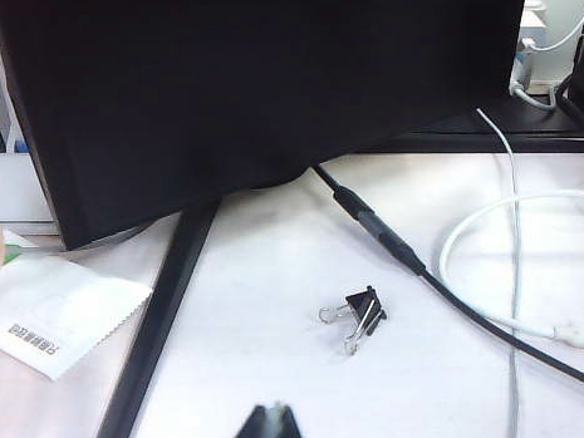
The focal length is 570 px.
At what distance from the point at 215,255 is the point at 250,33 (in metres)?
0.149

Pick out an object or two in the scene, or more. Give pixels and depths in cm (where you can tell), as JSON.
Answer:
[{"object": "black cable", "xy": [509, 335]}, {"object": "binder clip", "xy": [366, 310], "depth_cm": 30.8}, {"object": "dark monitor", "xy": [258, 33], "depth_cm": 31.3}]

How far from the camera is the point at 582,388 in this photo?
282 millimetres

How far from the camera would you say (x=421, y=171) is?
1.558 ft

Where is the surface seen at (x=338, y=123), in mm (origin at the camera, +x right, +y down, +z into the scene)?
(31, -65, 382)

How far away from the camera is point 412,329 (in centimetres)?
32.0

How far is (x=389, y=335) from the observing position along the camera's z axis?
1.041 feet

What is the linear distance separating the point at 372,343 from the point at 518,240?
145 millimetres

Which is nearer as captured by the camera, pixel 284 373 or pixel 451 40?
pixel 284 373

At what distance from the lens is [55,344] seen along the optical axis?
1.039 ft

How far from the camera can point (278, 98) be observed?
13.50 inches

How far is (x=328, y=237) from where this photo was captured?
39.8 centimetres

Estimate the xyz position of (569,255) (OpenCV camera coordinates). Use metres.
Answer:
(0.186, 0.025, 0.373)

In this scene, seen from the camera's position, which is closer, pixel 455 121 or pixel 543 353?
pixel 543 353

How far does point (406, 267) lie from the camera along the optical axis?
36.6 centimetres

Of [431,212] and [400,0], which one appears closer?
[400,0]

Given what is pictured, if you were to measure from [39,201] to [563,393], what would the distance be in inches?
13.95

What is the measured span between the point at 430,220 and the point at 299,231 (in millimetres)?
97
